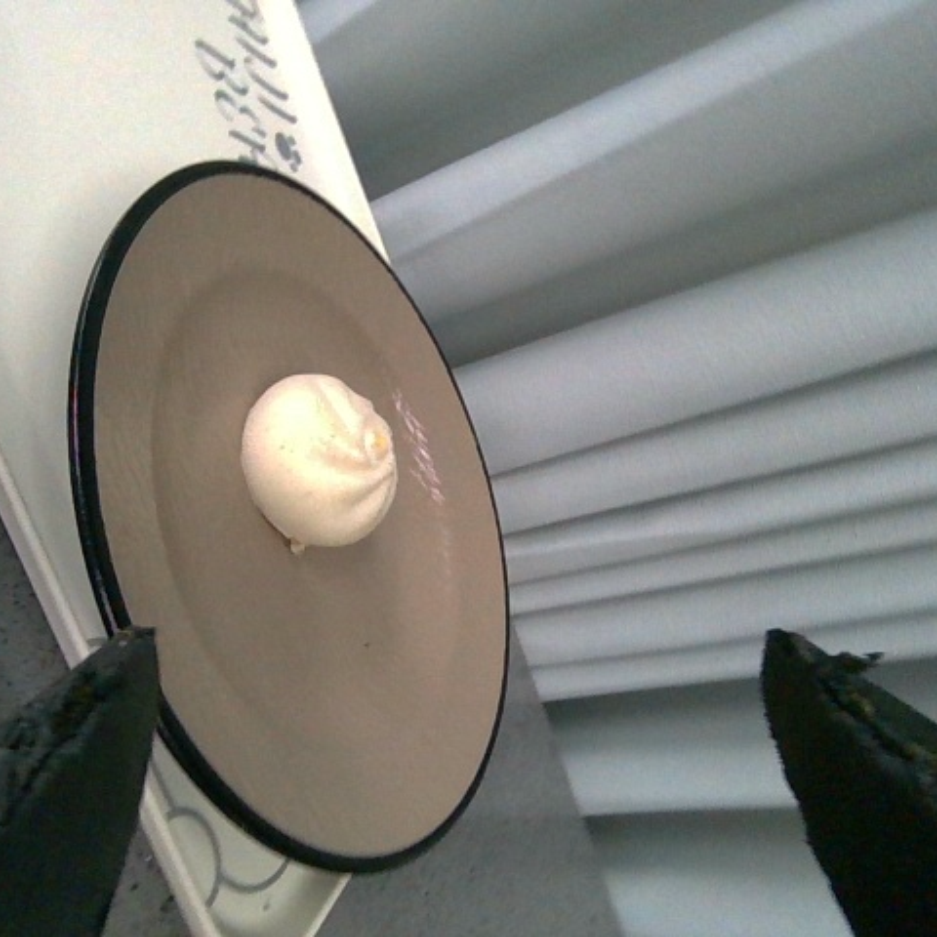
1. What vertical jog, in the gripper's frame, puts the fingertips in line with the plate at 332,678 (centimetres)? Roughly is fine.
Go 12 centimetres down.
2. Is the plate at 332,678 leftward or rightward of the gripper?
Left, judging by the image.
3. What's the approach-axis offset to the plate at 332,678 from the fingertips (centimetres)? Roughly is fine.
About 11 centimetres.
